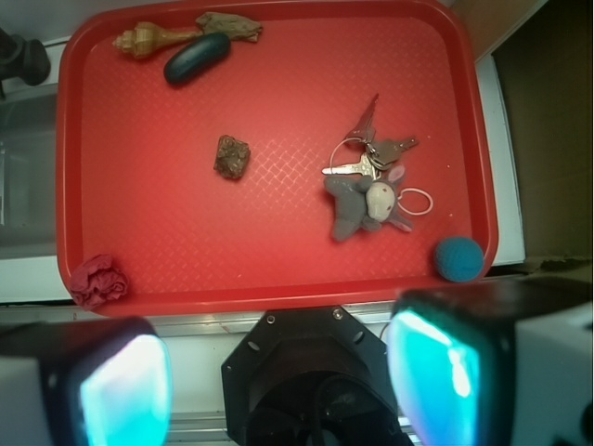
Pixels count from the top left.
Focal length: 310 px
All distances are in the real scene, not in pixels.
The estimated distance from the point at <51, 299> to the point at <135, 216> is 115 millimetres.
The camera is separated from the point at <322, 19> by 301 millimetres.
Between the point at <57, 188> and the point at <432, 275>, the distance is 362 millimetres.
